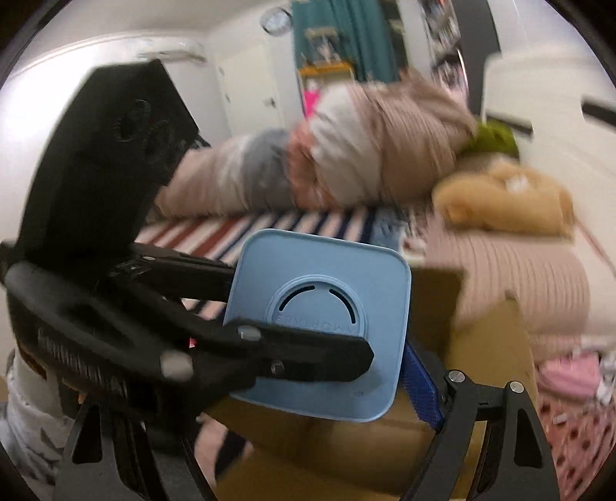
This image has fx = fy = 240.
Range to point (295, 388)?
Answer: Point (295, 388) sits about 3.6 inches away.
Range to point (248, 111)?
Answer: Point (248, 111) sits about 114.1 inches away.
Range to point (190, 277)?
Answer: Point (190, 277) sits about 4.4 inches away.
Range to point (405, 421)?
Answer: Point (405, 421) sits about 8.0 inches away.
